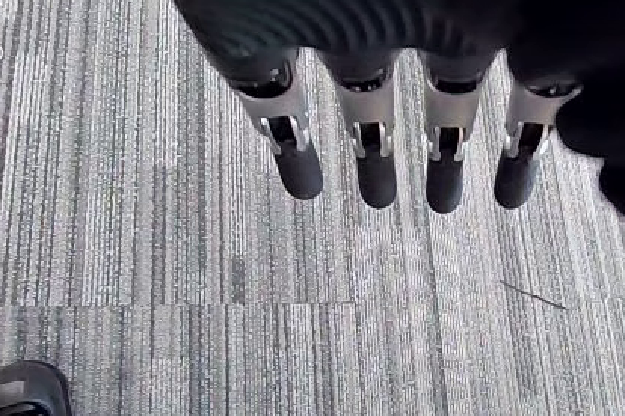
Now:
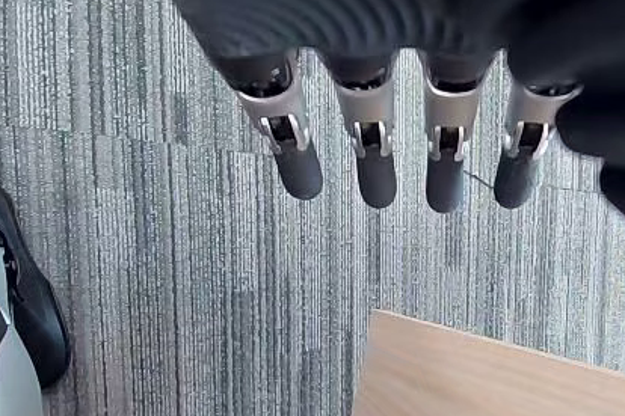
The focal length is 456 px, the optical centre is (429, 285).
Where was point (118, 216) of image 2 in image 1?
[172, 385]
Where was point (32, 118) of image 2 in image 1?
[94, 296]
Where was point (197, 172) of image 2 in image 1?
[253, 329]
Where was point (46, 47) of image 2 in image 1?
[112, 229]
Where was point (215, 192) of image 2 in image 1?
[271, 347]
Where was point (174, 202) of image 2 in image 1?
[230, 364]
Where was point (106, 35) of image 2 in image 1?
[169, 212]
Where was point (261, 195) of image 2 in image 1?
[318, 344]
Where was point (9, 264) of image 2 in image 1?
out of view
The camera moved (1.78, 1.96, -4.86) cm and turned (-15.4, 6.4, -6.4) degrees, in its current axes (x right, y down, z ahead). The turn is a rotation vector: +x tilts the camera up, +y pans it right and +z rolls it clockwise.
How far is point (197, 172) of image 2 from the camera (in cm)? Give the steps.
In image 1: (253, 329)
Lens distortion: small
Without the rotation = (253, 329) rotated by (15.4, -6.4, 6.4) degrees = (191, 180)
Disparity in y = 180 − 172 = 8 px, too small to triangulate
Depth by eye ≈ 47.7 cm
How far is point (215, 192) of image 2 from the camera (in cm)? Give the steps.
In image 1: (271, 347)
Lens distortion: small
Without the rotation = (271, 347) rotated by (15.4, -6.4, 6.4) degrees = (211, 202)
Disparity in y = 202 − 192 = 10 px
Pixels from centre = 202 − 285 = -83 px
Depth = (focal length × move down − pixels from centre × move ahead) / disparity = (456 × 1.96 − (-83) × (-4.86)) / 10 = (893.76 − 403.38) / 10 = 490.38 / 10 = 49.0 cm
